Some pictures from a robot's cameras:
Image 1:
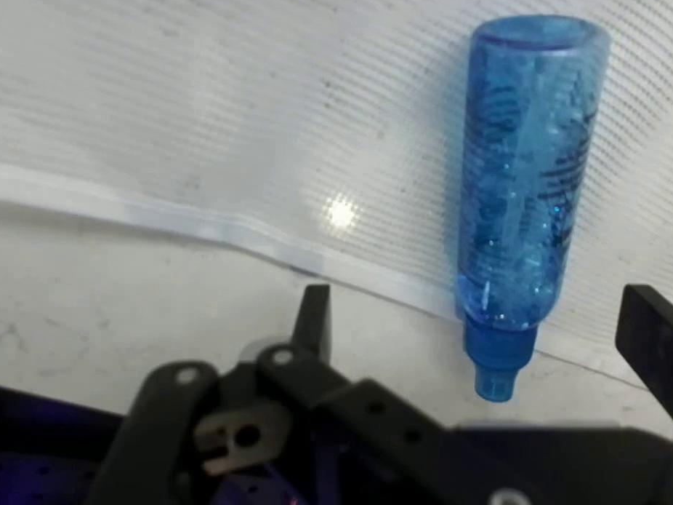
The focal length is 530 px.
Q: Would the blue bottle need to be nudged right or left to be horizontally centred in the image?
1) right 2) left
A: 2) left
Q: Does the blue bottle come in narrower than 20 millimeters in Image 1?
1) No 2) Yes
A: 1) No
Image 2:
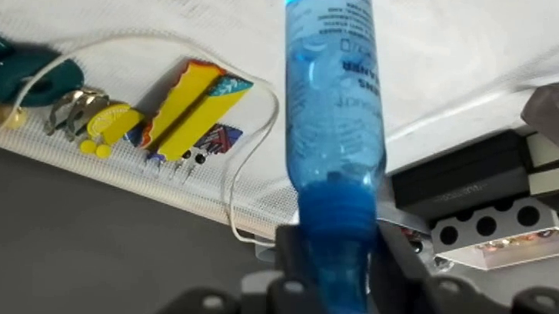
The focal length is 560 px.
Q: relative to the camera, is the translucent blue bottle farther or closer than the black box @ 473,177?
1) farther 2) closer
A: 2) closer
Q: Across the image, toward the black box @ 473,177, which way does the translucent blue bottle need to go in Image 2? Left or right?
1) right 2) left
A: 1) right
